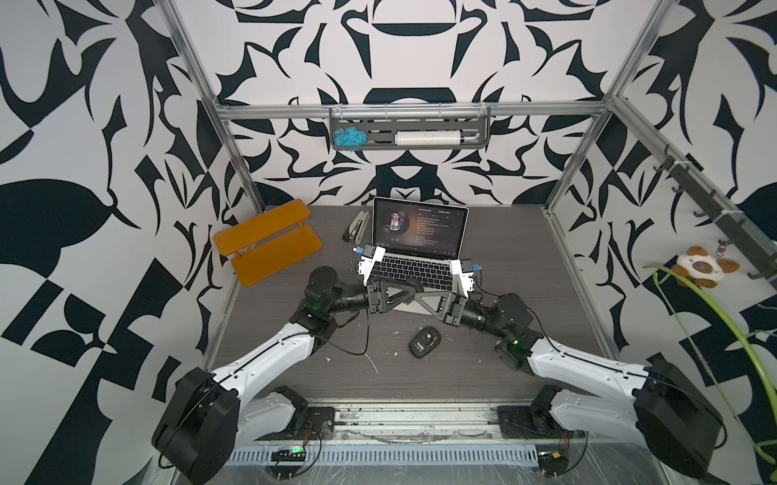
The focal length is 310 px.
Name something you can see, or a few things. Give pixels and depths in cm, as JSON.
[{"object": "green hoop tube", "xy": [757, 448], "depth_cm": 54.0}, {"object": "white roll", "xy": [429, 137], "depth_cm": 90.9}, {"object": "orange two-tier stand", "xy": [262, 243], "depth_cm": 109.1}, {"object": "black silver stapler", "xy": [356, 231], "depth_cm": 110.3}, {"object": "grey hook rail", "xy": [748, 245], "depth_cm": 55.5}, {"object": "brown white plush toy", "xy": [701, 268], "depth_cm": 61.3}]
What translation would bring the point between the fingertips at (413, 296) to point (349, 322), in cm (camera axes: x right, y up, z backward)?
-14.2, -5.9, -0.7
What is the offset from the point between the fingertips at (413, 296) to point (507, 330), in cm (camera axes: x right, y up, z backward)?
17.9, -5.2, 7.3
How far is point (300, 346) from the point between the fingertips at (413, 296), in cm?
25.4
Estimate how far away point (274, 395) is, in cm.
63.7
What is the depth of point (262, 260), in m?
1.05
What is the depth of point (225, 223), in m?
1.03
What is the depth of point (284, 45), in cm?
81.3
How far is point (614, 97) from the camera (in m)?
0.89
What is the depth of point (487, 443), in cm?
72.6
